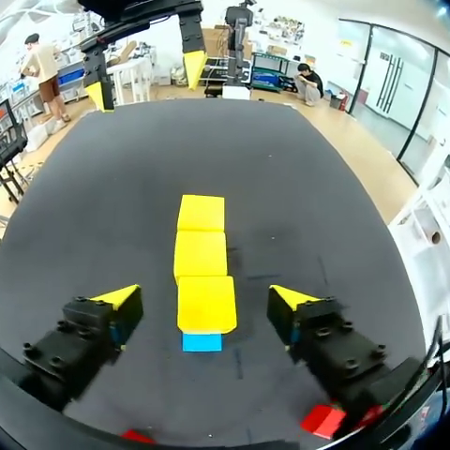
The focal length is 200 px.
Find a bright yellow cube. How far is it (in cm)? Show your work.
Pixel: (201, 250)
Edges: (174, 255), (226, 255)
Apparent size = 226 - 174 = 52 px
Real size ~ 3.0 cm
Depth = focal length * real size / apparent size = 200 * 3.0 / 52 = 11.5 cm
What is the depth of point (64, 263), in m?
0.192
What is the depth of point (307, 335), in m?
0.060
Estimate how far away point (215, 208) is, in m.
0.138
